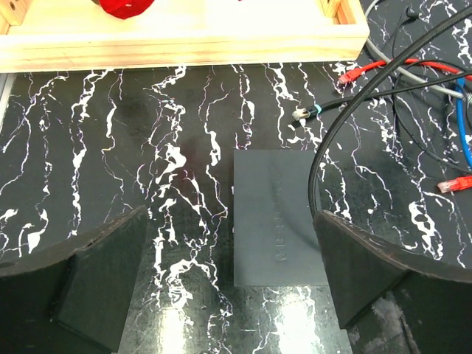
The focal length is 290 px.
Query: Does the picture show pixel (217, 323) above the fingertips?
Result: Nope
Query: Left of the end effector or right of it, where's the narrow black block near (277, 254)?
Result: Right
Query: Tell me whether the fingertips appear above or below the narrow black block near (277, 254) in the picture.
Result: Above
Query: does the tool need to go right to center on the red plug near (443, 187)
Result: Yep
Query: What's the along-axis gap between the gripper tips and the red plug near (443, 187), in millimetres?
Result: 144 millimetres
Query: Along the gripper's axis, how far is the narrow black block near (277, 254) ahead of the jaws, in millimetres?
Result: 55 millimetres
